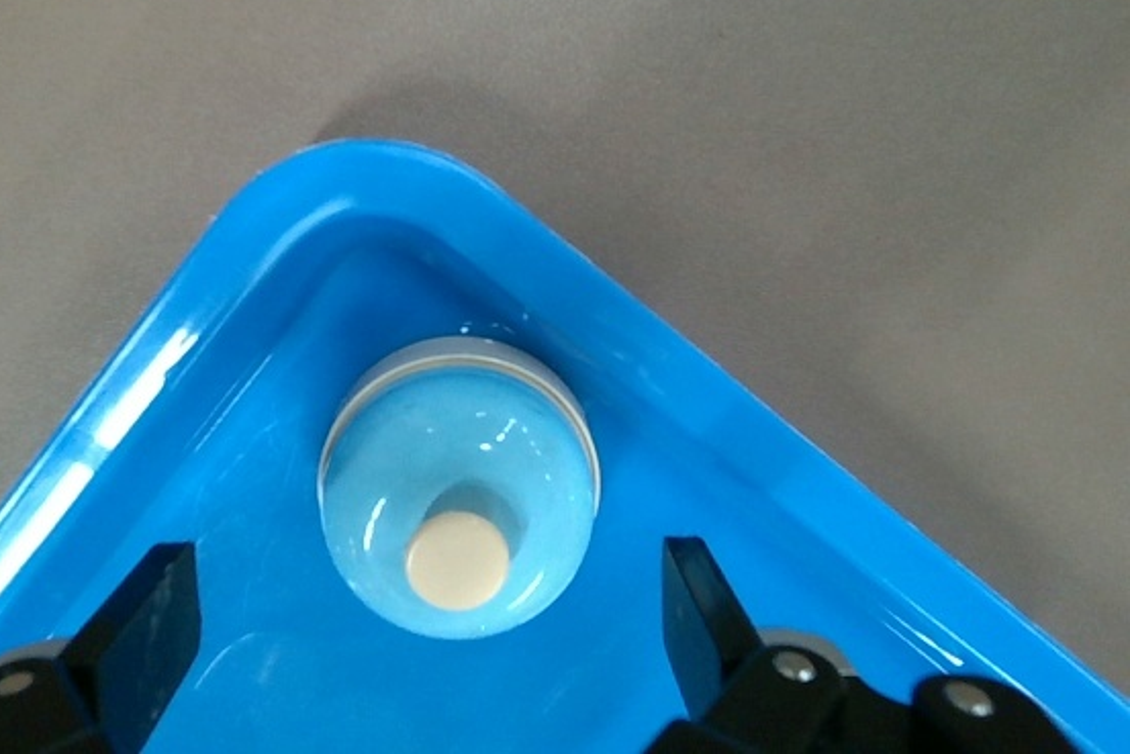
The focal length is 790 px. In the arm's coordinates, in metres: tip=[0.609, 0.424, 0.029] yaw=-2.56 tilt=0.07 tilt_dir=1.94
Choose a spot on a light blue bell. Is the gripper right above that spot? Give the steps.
Light blue bell: pixel (460, 489)
Spot straight below the gripper: (428, 554)
Gap right in the image ~ 0.007 m
Gap up in the image ~ 0.017 m
Image right, in the arm's axes = (cos(yaw), sin(yaw)) = (cos(-2.56), sin(-2.56)) = (-0.836, -0.549)
Image up, in the arm's axes = (-sin(yaw), cos(yaw)) = (0.549, -0.836)
Move = gap right * image right + gap up * image up = 0.007 * (-0.836, -0.549) + 0.017 * (0.549, -0.836) = (0.003, -0.018) m
Goal = tip + move = (0.609, 0.424) + (0.003, -0.018) = (0.612, 0.406) m
Length of the move = sqrt(0.003**2 + (-0.018)**2) = 0.018 m
Lined up (within 0.02 m)? 0.018 < 0.02, so yes
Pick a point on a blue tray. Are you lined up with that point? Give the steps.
Blue tray: pixel (152, 387)
Spot straight below the gripper: (428, 554)
Gap right in the image ~ -0.052 m
Gap up in the image ~ 0.039 m
Image right, in the arm's axes = (cos(yaw), sin(yaw)) = (cos(-2.56), sin(-2.56)) = (-0.836, -0.549)
Image up, in the arm's axes = (-sin(yaw), cos(yaw)) = (0.549, -0.836)
Move = gap right * image right + gap up * image up = -0.052 * (-0.836, -0.549) + 0.039 * (0.549, -0.836) = (0.065, -0.004) m
Goal = tip + move = (0.609, 0.424) + (0.065, -0.004) = (0.674, 0.420) m
Length of the move = sqrt(0.065**2 + (-0.004)**2) = 0.065 m
Lined up (within 0.02 m)? 0.065 >= 0.02, so no
